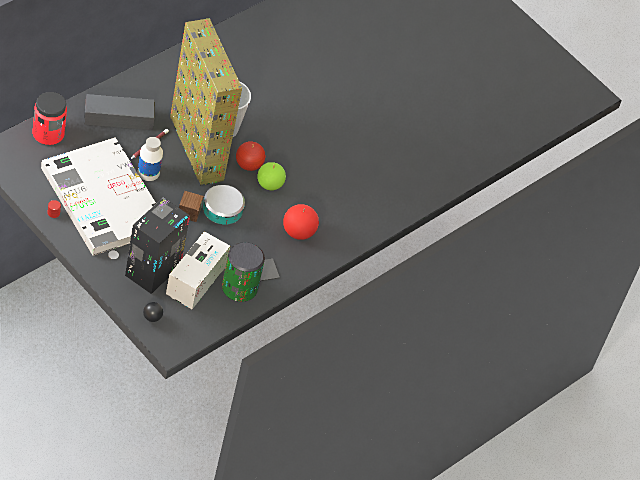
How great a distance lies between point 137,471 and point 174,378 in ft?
0.932

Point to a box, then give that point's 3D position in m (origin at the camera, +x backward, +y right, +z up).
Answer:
(205, 101), at (-4.375, -0.233, 0.282)

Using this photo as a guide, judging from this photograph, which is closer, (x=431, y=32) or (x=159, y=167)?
(x=159, y=167)

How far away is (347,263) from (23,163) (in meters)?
0.708

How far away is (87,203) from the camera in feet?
14.474

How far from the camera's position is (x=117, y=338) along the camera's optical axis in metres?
5.283

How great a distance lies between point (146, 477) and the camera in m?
5.053

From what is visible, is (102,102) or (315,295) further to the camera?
(315,295)

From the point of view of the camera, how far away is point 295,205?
14.622 ft

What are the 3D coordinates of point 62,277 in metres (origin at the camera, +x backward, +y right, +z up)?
(-5.370, -0.644, -0.094)

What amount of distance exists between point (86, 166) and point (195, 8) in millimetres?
699

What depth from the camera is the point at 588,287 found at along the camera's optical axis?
4.959 metres

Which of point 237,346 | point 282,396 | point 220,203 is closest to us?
point 282,396

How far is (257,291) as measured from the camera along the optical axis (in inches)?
172.25

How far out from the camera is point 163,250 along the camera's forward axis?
13.905 feet

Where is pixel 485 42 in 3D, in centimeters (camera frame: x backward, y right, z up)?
(-491.7, 37.9, 45.2)

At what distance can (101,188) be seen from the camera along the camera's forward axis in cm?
444.2

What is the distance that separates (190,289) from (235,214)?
0.244 metres
